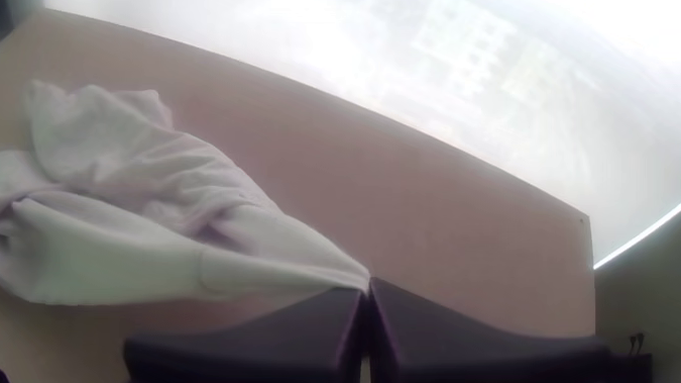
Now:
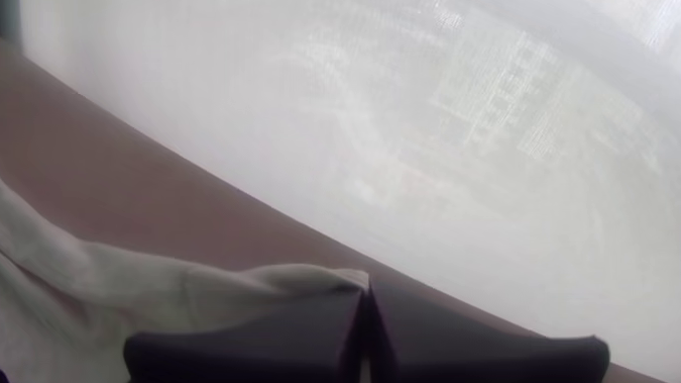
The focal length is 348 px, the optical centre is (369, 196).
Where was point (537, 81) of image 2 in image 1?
[422, 9]
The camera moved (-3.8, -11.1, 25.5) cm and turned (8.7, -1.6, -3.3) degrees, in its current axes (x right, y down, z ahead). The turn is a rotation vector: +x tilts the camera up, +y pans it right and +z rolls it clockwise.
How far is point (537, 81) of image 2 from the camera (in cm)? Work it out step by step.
In image 1: (422, 9)
Lens distortion: too large to triangulate
Depth by eye ≈ 27.7 cm
